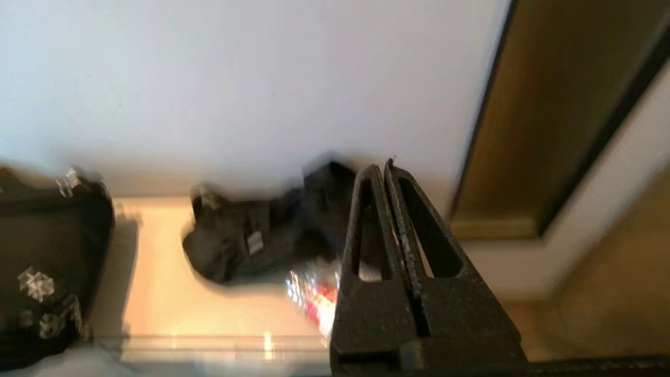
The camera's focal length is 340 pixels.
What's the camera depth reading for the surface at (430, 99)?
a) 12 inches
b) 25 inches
b) 25 inches
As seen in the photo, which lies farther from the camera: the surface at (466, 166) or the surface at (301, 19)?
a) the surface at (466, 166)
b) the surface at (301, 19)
a) the surface at (466, 166)
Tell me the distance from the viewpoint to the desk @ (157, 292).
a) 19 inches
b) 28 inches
b) 28 inches
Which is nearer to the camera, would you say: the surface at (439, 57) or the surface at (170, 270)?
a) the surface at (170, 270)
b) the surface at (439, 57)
b) the surface at (439, 57)
